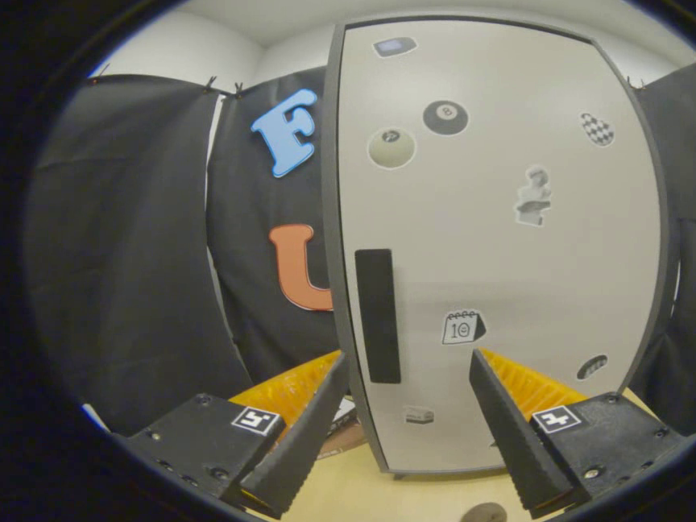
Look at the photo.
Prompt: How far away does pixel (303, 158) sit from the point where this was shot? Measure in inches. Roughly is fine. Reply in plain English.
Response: Pixel (303, 158) is at a depth of 33 in.

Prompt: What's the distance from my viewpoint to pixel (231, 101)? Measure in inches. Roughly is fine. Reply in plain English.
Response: From the viewpoint of this photo, pixel (231, 101) is 34 in away.

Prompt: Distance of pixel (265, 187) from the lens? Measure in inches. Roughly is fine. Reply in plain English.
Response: Looking through the camera, pixel (265, 187) is about 35 in away.

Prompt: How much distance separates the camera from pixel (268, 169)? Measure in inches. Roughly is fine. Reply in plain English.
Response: Along the camera's viewing axis, pixel (268, 169) is 35 in out.

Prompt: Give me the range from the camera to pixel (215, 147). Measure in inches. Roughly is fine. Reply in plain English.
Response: The depth of pixel (215, 147) is 35 in.

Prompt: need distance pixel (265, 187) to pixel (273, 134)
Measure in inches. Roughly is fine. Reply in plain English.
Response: The segment joining pixel (265, 187) and pixel (273, 134) has a length of 9 in.

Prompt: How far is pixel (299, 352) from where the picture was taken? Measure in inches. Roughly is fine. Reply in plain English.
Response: The distance between the lens and pixel (299, 352) is 37 in.

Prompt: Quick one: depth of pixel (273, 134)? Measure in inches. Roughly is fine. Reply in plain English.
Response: From where the picture was taken, pixel (273, 134) is about 33 in away.

